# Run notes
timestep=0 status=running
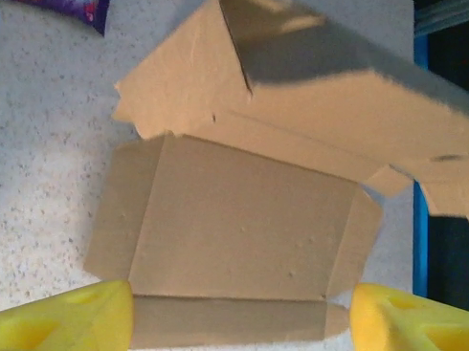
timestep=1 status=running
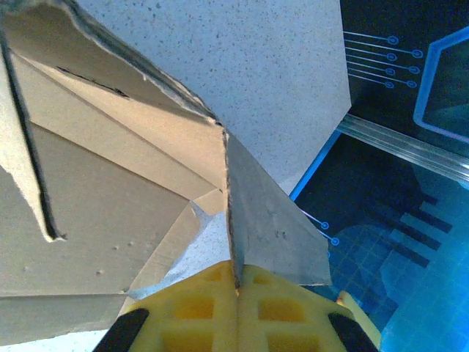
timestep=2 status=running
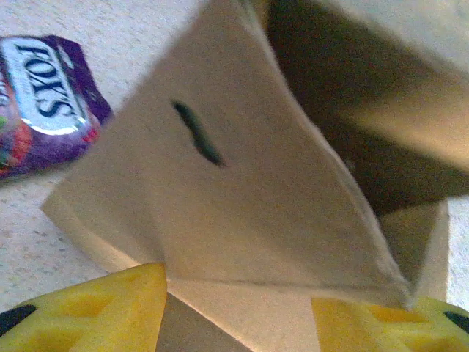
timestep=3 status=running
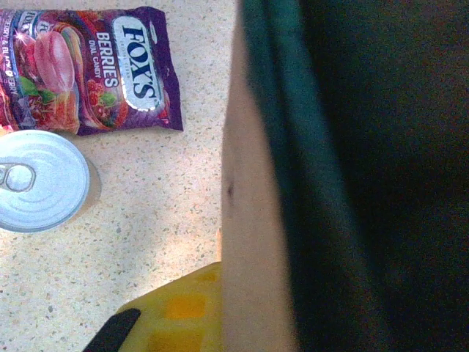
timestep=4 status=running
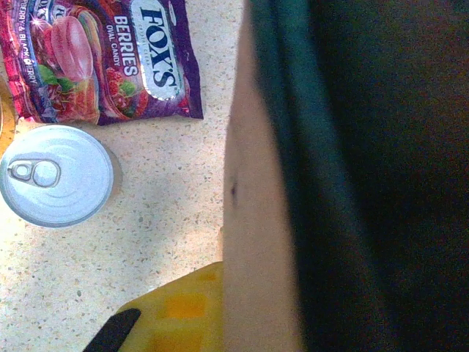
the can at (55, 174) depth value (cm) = 20.6
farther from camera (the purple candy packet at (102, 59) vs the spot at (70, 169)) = purple candy packet at (102, 59)
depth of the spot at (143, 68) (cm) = 25.0
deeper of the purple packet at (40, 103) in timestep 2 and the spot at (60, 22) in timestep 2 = spot at (60, 22) in timestep 2
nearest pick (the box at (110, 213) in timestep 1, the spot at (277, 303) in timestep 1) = spot at (277, 303) in timestep 1
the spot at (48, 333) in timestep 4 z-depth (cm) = 25.3
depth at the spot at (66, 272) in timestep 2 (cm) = 15.8
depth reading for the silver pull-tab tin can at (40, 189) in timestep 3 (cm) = 20.6
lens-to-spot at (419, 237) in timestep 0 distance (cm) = 69.7
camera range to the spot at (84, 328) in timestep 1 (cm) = 37.6
